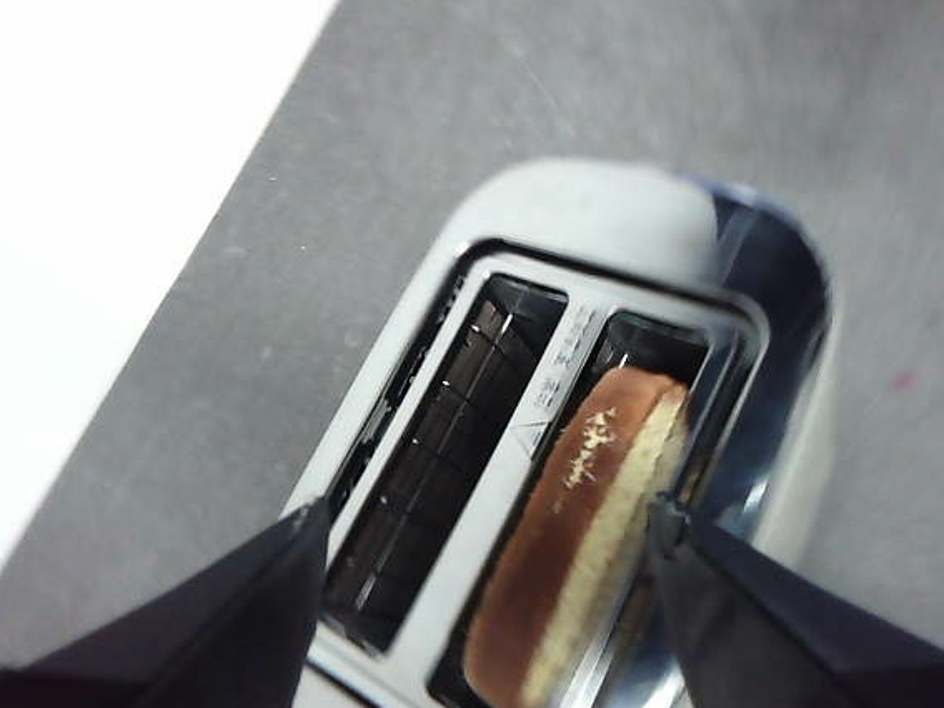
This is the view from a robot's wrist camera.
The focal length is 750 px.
the bread at (575,540) distance from fingertips: 7.2cm
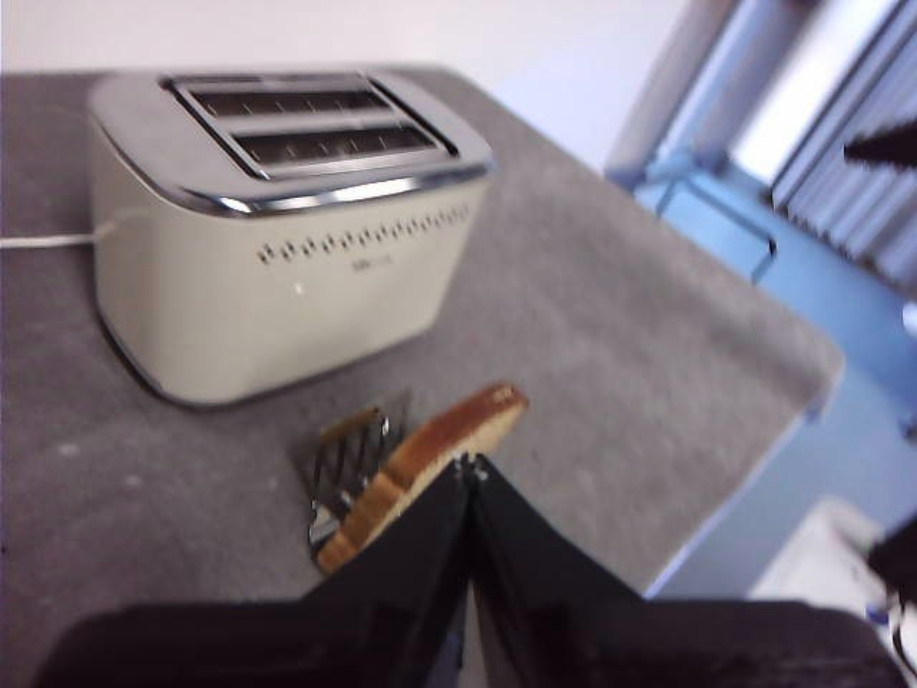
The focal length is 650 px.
the toaster at (284,215) distance from fingertips: 26.2cm
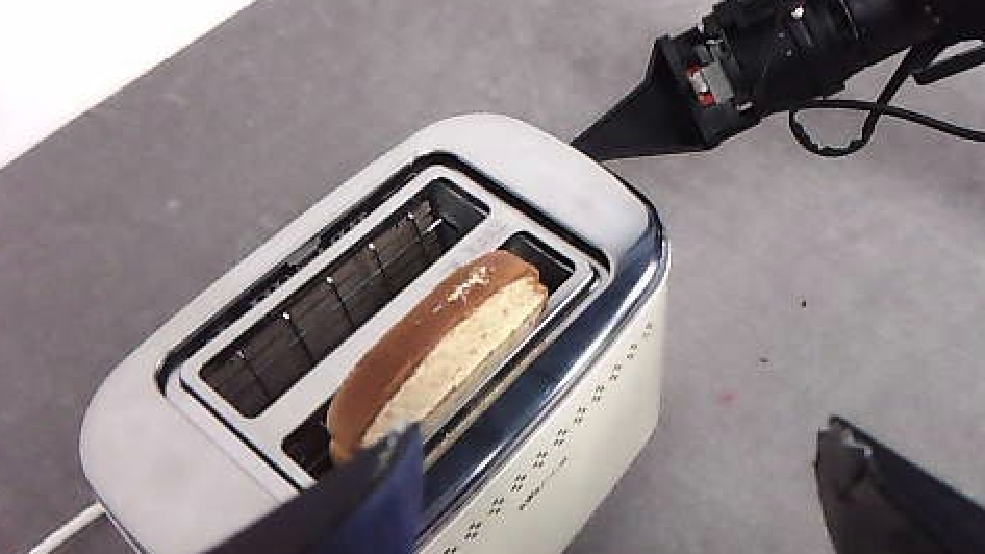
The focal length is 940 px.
the bread at (436,353) distance from fingertips: 22.9cm
